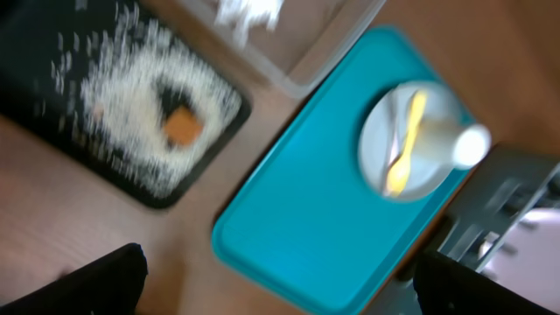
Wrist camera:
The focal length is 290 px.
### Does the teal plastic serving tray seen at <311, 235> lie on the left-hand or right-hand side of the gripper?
right

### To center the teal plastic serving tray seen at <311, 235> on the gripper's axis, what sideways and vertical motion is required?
4.9 centimeters to the right / 23.6 centimeters down

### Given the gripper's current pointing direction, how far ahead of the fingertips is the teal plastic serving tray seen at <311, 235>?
about 28.0 centimeters

